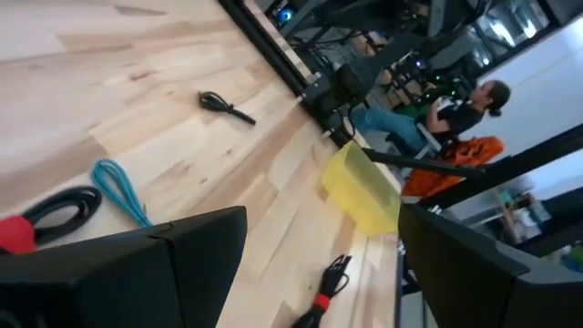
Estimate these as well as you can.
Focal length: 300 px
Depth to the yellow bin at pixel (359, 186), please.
The depth is 57.5 cm.
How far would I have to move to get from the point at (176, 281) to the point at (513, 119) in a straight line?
approx 453.3 cm
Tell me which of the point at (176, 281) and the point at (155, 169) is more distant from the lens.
That would be the point at (155, 169).
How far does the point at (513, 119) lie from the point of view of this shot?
Close to 362.0 cm.
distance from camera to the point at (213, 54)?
The camera is 55.9 cm from the point at (213, 54).
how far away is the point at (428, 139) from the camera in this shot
The depth is 200.9 cm.
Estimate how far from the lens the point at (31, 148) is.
26.7 cm or so.
